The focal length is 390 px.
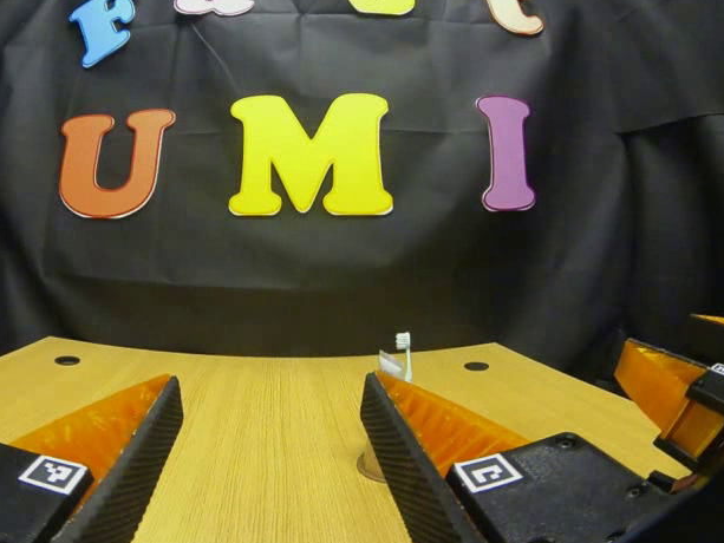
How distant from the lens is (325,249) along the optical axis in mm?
425

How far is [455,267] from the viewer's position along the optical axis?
46.7 centimetres

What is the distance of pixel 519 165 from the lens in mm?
446

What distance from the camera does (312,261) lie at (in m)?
0.42

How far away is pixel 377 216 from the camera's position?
0.43 m

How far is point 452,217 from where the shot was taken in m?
0.45

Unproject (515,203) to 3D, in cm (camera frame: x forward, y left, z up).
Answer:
(45.5, -20.2, 9.2)

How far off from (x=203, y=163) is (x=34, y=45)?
36.0cm

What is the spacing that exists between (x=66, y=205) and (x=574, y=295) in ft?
2.26

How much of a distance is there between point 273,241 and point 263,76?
220 millimetres

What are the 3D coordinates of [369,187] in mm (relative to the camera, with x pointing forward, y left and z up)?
(419, -10, 108)

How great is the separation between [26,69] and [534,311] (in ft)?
2.68

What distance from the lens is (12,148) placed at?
30.9 centimetres

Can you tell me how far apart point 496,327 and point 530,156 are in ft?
0.85

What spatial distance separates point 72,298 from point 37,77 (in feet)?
1.16

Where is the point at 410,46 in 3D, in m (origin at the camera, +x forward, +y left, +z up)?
(0.404, -0.080, 0.319)

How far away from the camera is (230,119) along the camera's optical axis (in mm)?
373

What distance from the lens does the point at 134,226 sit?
14.56 inches
